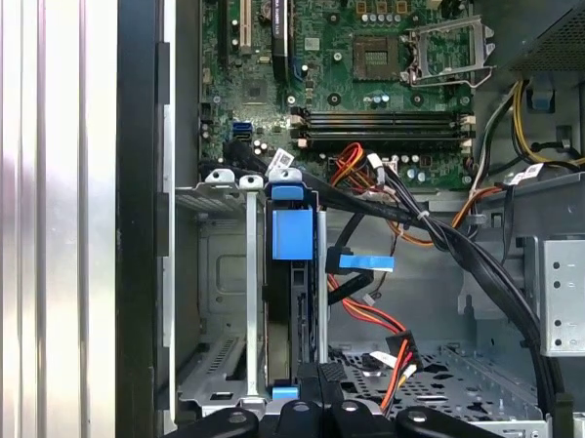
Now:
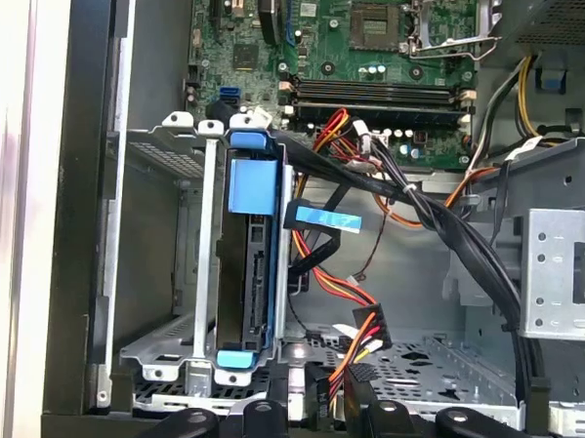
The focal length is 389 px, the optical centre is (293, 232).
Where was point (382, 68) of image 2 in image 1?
[385, 97]
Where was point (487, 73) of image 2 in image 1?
[483, 96]
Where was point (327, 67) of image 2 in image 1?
[334, 98]
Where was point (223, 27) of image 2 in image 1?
[231, 64]
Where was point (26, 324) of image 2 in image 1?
[54, 361]
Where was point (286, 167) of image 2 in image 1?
[321, 213]
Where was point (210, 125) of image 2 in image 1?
[250, 180]
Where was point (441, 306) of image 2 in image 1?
[453, 317]
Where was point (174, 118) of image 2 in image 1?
[216, 175]
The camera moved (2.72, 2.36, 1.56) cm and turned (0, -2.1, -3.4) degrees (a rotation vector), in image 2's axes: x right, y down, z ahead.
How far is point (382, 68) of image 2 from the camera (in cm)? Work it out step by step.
Same point in image 1: (385, 97)
Lens distortion: small
Without the rotation = (385, 97) rotated by (0, 2.1, 3.4) degrees = (408, 102)
Parallax in y = 102 - 68 = 34 px
Pixels from centre = 102 - 232 = -130 px
Depth = (focal length * move down - pixels from centre * move ahead) / parallax = (389 * 2.36 - (-130) * 1.56) / 34 = (918.04 - (-202.8)) / 34 = 1120.84 / 34 = 33.0 cm
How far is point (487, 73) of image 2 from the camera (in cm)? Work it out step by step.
Same point in image 1: (483, 96)
Lens distortion: small
Without the rotation = (483, 96) rotated by (0, 2.1, 3.4) degrees = (509, 106)
Parallax in y = 106 - 73 = 33 px
Pixels from centre = 106 - 232 = -126 px
Depth = (focal length * move down - pixels from centre * move ahead) / parallax = (389 * 2.36 - (-126) * 1.56) / 33 = (918.04 - (-196.56)) / 33 = 1114.6 / 33 = 33.8 cm
